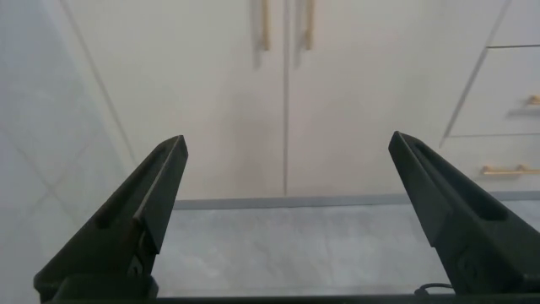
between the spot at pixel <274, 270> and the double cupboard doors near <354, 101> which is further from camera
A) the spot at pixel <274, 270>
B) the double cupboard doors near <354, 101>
A) the spot at pixel <274, 270>

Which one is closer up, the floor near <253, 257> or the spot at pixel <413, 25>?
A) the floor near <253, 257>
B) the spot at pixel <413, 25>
B) the spot at pixel <413, 25>

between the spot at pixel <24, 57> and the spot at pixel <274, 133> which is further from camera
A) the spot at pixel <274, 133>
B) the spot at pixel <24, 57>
A) the spot at pixel <274, 133>

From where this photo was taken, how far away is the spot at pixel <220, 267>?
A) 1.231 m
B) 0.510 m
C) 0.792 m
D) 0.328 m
C) 0.792 m

